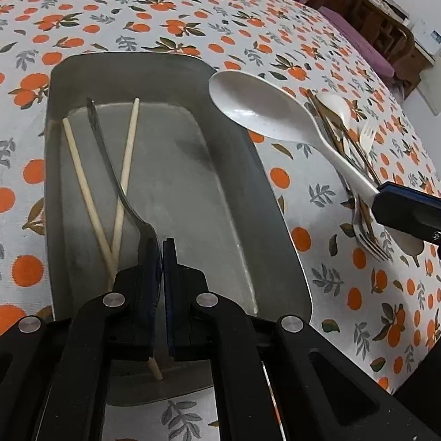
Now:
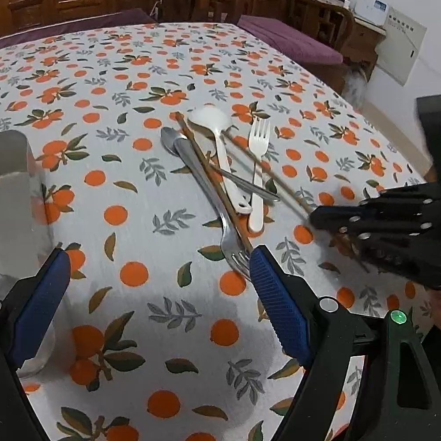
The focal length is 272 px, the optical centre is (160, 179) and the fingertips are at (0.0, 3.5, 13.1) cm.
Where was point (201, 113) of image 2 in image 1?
[328, 97]
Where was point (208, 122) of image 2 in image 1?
[336, 109]
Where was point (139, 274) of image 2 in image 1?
[304, 240]
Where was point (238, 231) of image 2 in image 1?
[364, 215]
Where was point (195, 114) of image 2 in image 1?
[322, 96]
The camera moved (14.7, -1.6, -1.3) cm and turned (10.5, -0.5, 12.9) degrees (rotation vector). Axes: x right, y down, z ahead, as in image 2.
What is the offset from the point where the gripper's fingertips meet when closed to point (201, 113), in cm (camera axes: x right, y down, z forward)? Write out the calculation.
Match in image 1: (328, 97)
Lens distortion: too large to triangulate
Estimated depth ~ 31.3 cm
Right of the camera ~ 4.8 cm
Down from the camera ~ -7.8 cm
Offset = (right, down, depth) - fingertips = (4.8, -7.8, 31.3) - (0.0, 3.5, 13.1) = (4.8, -11.3, 18.2) cm
Is that point where the fingertips would close? no
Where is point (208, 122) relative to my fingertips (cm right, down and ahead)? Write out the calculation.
Match in image 1: (336, 109)
Lens distortion: too large to triangulate
Estimated depth ~ 30.1 cm
Right of the camera = (x - centre x) * depth / focal length = (208 - 160) * 30.1 / 272 = 5.3 cm
Down from the camera = (y - centre y) * depth / focal length = (122 - 179) * 30.1 / 272 = -6.3 cm
Offset = (right, down, depth) - fingertips = (5.3, -6.3, 30.1) - (0.0, 3.5, 13.1) = (5.3, -9.8, 17.0) cm
Is that point where the fingertips would close? no
